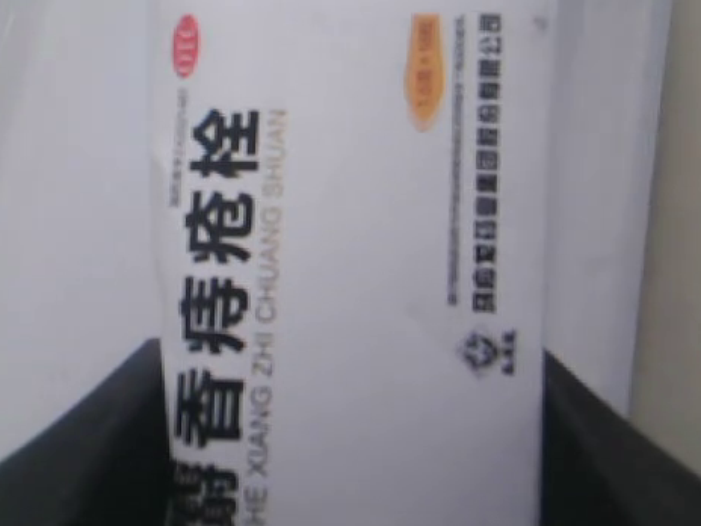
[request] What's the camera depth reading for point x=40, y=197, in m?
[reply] 0.214 m
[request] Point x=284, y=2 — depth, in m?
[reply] 0.091 m
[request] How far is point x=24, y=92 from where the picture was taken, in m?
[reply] 0.222 m
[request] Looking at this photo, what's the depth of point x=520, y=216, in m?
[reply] 0.090 m
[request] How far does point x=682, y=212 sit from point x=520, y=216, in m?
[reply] 0.102 m
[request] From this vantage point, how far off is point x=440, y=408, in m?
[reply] 0.091 m
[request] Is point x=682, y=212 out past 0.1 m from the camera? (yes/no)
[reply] yes
